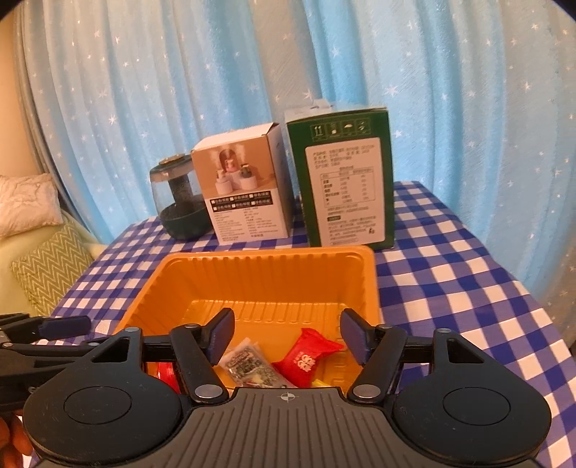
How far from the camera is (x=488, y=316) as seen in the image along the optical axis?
0.790 ft

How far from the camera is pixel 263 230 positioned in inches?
18.36

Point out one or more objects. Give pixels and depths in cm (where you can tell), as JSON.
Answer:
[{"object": "red packet", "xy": [308, 356], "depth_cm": 23.4}, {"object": "grey packet", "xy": [247, 362], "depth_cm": 24.4}, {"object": "orange plastic tray", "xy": [266, 266], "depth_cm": 31.3}, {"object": "zigzag cushion", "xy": [50, 270]}]

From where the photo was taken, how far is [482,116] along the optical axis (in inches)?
17.73

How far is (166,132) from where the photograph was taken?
0.735 meters

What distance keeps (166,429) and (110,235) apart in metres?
1.426

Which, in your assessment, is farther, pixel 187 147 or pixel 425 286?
pixel 187 147

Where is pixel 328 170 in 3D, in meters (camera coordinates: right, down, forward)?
(0.050, -0.097, 0.321)

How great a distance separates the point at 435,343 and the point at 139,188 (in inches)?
41.60

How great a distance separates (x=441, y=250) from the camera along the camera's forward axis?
353 millimetres

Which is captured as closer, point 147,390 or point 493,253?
point 147,390

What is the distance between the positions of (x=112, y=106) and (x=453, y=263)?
1.064m

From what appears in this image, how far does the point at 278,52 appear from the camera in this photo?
45.3cm

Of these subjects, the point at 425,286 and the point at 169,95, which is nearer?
the point at 425,286

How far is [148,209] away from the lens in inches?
37.45

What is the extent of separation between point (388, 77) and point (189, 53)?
1.668 ft

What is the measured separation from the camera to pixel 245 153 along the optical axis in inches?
15.46

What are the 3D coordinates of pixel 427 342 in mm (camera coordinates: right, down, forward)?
(48, 33, 80)
